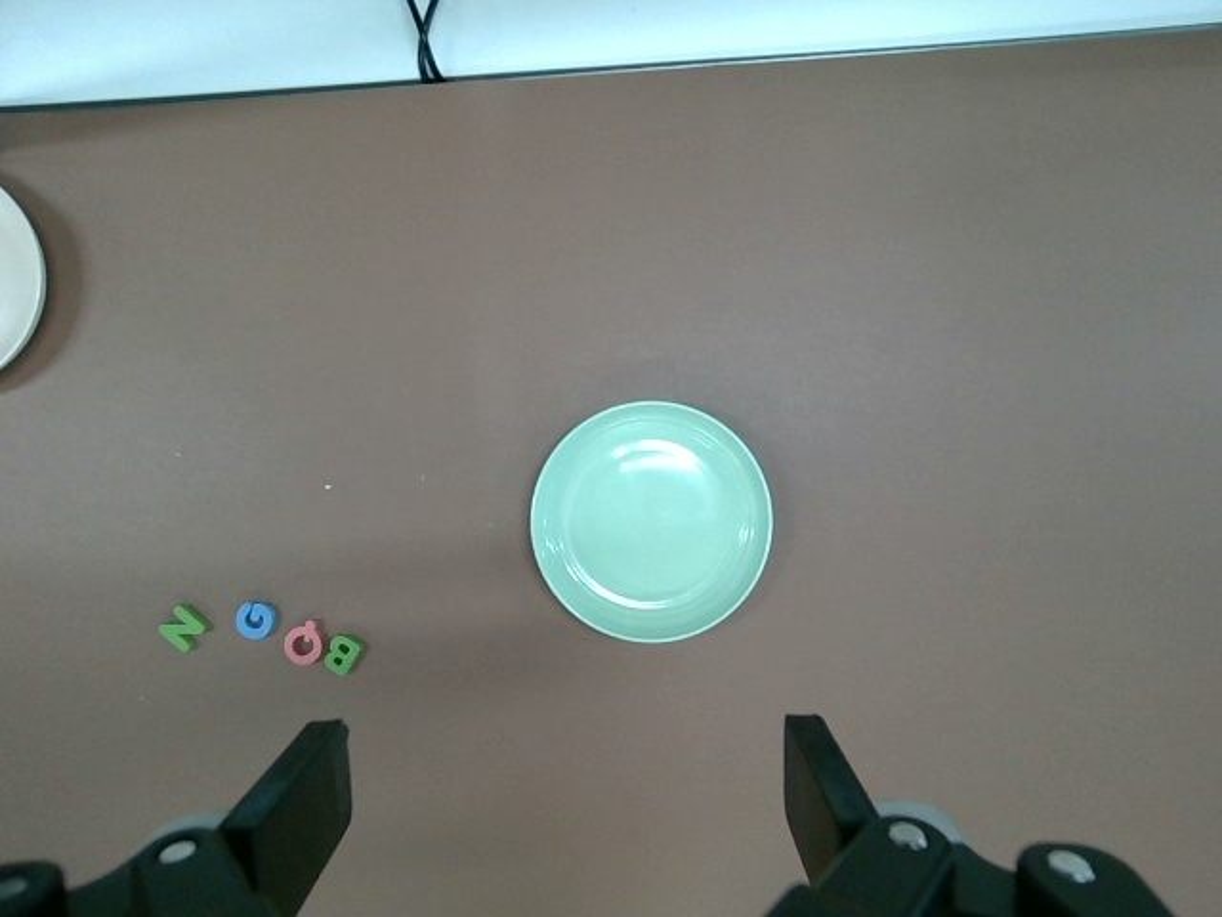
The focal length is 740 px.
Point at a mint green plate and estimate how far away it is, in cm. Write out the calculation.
Position in the image: (652, 511)
Edge pixels: (531, 521), (772, 521)
Apparent size = 772 - 531 = 241 px
Physical size ~ 19.7 cm
Distance from the camera = focal length * physical size / apparent size = 740 * 19.7 / 241 = 60.5 cm
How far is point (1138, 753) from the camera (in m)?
0.625
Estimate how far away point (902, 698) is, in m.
0.626
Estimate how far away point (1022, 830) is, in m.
0.626
